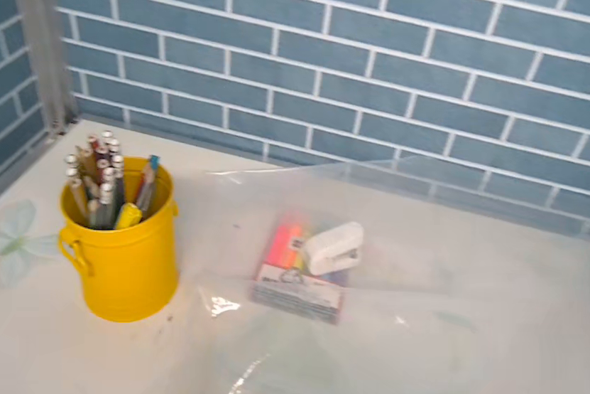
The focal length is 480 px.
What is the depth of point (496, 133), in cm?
60.5
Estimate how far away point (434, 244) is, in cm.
57.6
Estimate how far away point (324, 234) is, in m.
0.551
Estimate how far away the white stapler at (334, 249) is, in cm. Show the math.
Real size ~ 7.4 cm
Edges: (304, 260), (363, 240)
Size in the image = sqrt((363 - 304)**2 + (260 - 240)**2) = 62 px
Depth = focal length * real size / size in the image = 480 * 7.4 / 62 = 57.3 cm
